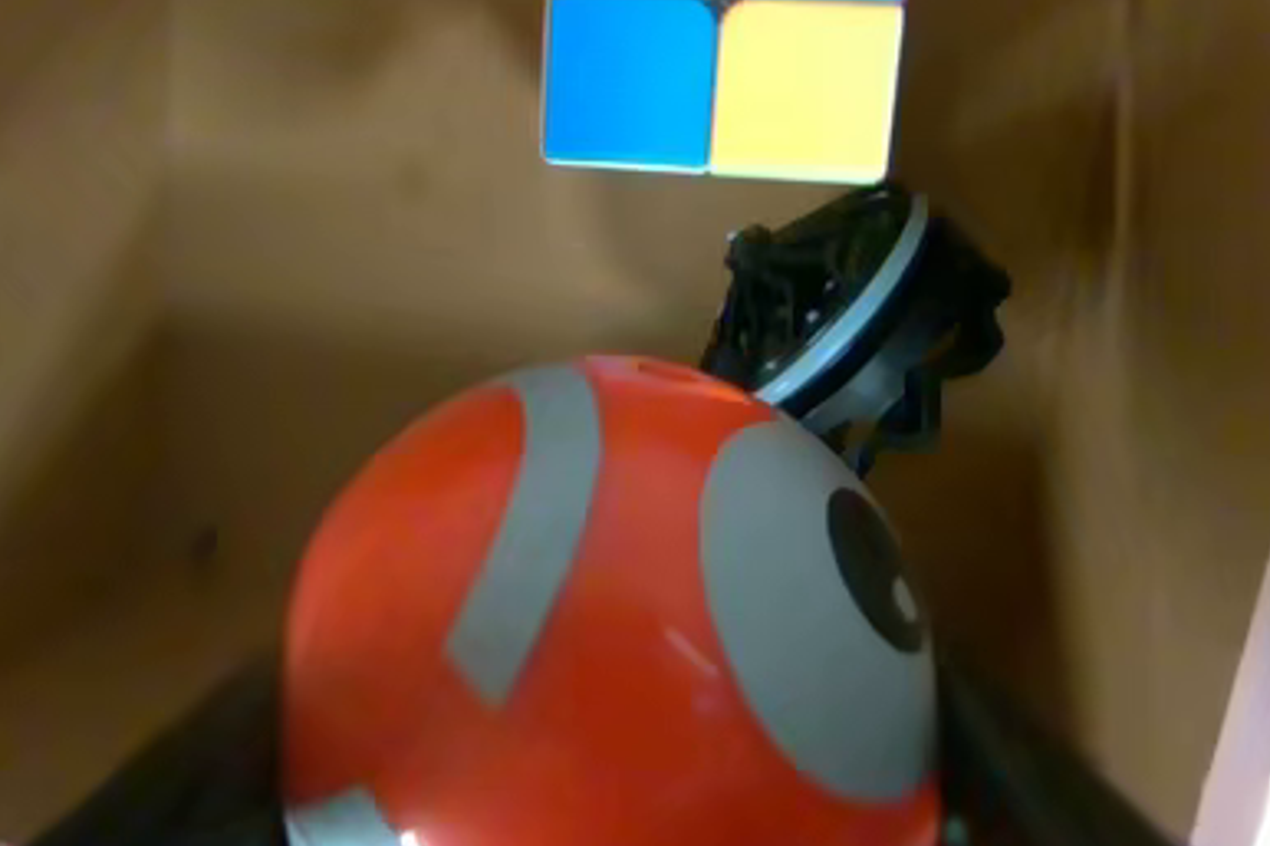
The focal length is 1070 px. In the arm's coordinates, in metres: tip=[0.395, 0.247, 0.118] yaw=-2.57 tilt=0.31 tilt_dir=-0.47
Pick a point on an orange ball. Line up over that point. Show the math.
Orange ball: pixel (610, 683)
Where the gripper would land: (676, 379)
Gap right in the image: about 0.007 m (measured parallel to the ground, though from here the point appears left of the landing spot)
Gap up in the image: about 0.016 m (measured parallel to the ground, though from here the point appears below the landing spot)
Image right, in the arm's axes = (cos(yaw), sin(yaw)) = (cos(-2.57), sin(-2.57)) = (-0.841, -0.541)
Image up, in the arm's axes = (-sin(yaw), cos(yaw)) = (0.541, -0.841)
Move = gap right * image right + gap up * image up = 0.007 * (-0.841, -0.541) + 0.016 * (0.541, -0.841) = (0.003, -0.017) m
Goal = tip + move = (0.395, 0.247) + (0.003, -0.017) = (0.398, 0.230) m
Distance to move = sqrt(0.003^2 + (-0.017)^2) = 0.017 m
Lined up already (within 0.02 m)? 0.017 < 0.02, so yes
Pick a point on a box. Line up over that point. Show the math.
Box: pixel (143, 215)
Where the gripper would land: (676, 379)
Gap right in the image: about -0.110 m
Gap up in the image: about 0.031 m
Image right, in the arm's axes = (cos(yaw), sin(yaw)) = (cos(-2.57), sin(-2.57)) = (-0.841, -0.541)
Image up, in the arm's axes = (-sin(yaw), cos(yaw)) = (0.541, -0.841)
Move = gap right * image right + gap up * image up = -0.110 * (-0.841, -0.541) + 0.031 * (0.541, -0.841) = (0.109, 0.033) m
Goal = tip + move = (0.395, 0.247) + (0.109, 0.033) = (0.504, 0.280) m
Distance to move = sqrt(0.109^2 + 0.033^2) = 0.114 m
Lined up already (within 0.02 m)? 0.114 >= 0.02, so no
